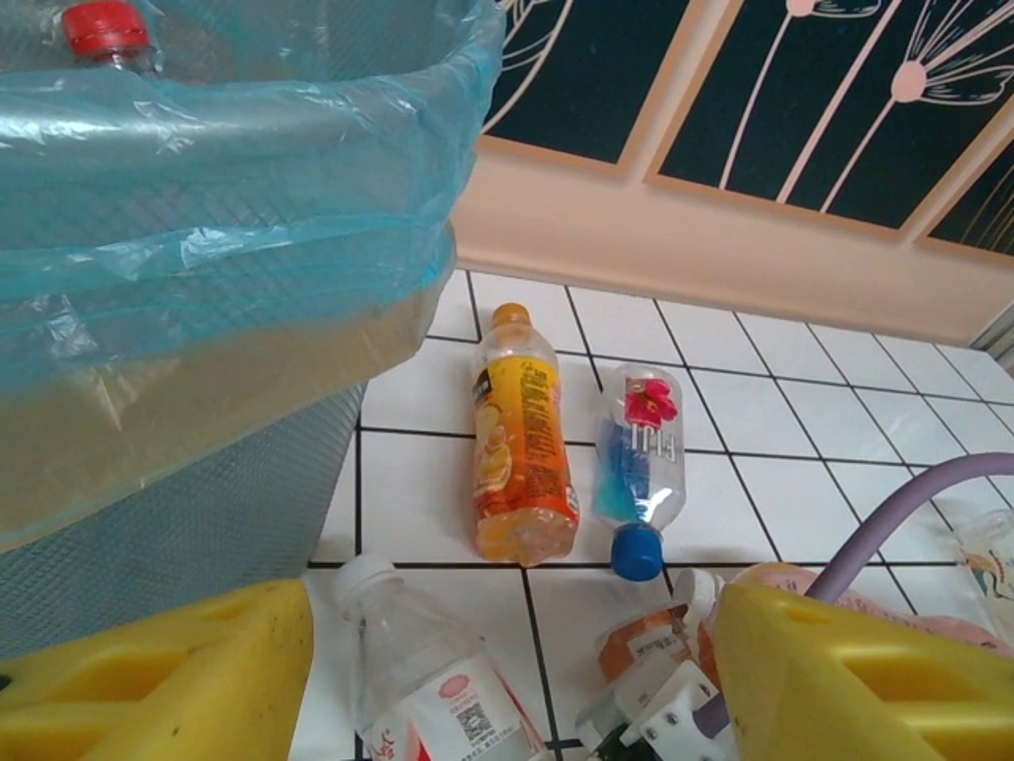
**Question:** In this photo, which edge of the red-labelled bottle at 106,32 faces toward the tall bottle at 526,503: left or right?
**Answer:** right

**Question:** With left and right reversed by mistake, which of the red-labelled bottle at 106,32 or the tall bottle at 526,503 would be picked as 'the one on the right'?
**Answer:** the red-labelled bottle

